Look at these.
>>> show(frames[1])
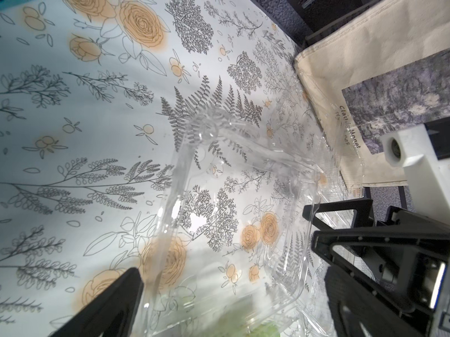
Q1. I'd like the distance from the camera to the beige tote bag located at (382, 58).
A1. 0.298 metres

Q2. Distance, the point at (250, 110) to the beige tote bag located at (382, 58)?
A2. 0.242 metres

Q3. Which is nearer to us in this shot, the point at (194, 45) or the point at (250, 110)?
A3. The point at (194, 45)

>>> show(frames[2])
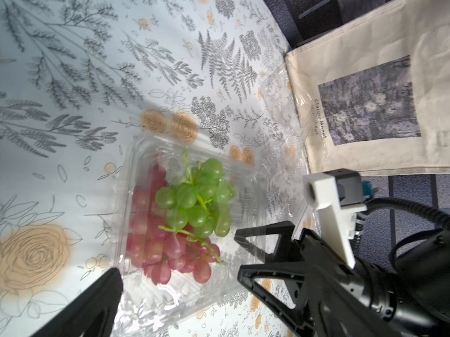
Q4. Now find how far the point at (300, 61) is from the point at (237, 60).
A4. 0.244 metres

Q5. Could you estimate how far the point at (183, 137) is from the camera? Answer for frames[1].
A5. 0.185 metres

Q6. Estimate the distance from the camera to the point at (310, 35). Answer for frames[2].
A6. 0.544 metres

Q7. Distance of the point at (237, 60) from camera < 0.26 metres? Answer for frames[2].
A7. Nope

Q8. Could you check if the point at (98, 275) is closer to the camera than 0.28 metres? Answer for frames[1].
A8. Yep

